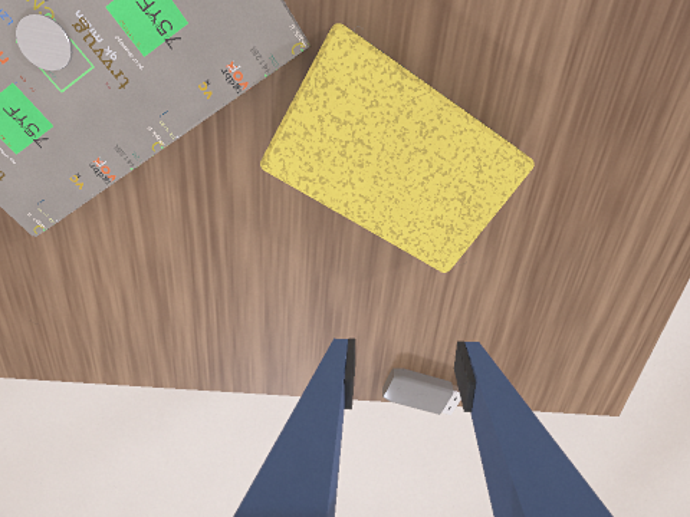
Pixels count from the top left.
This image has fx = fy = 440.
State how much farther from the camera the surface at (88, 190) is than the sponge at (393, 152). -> 3.0 centimeters
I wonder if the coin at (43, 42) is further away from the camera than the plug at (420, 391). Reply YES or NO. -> NO
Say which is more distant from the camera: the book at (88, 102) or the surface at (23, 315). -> the surface at (23, 315)
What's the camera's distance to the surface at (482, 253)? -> 24.6 centimeters
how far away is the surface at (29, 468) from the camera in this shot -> 145.4 centimeters
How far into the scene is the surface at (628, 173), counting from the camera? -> 22.2 centimeters
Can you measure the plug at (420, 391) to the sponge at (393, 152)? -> 16.0 centimeters
